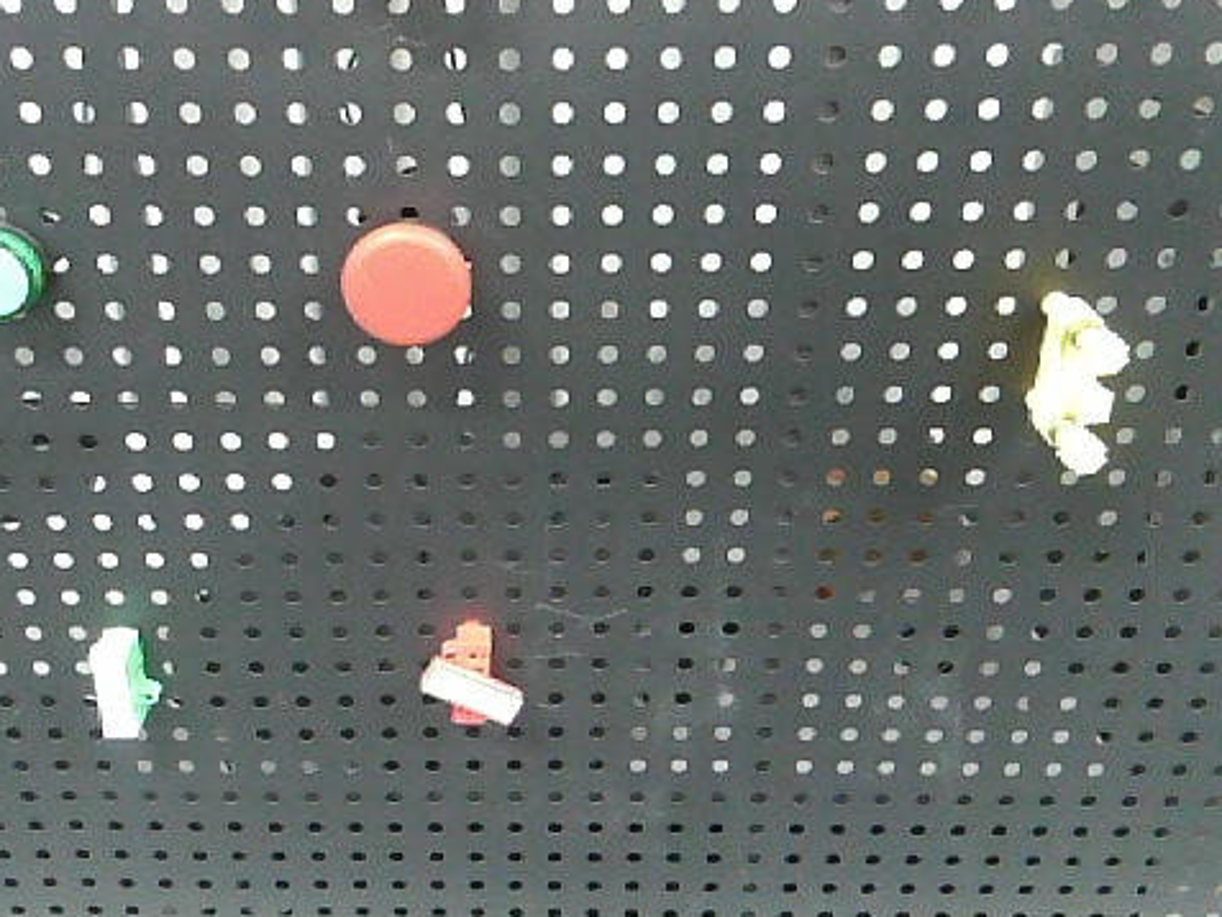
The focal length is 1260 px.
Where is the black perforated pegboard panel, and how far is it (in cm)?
(293, 400), 41.7 cm
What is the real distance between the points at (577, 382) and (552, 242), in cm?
4.9
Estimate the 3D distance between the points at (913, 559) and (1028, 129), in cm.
15.2
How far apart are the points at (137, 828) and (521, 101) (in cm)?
32.7
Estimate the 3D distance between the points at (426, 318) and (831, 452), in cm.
14.7
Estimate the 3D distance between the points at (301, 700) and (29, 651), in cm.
10.2
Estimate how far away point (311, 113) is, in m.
0.376
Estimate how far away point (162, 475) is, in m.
0.429
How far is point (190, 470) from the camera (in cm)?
42.8
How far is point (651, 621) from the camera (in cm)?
45.7
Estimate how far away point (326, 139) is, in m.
0.380
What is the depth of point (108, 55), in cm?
37.1
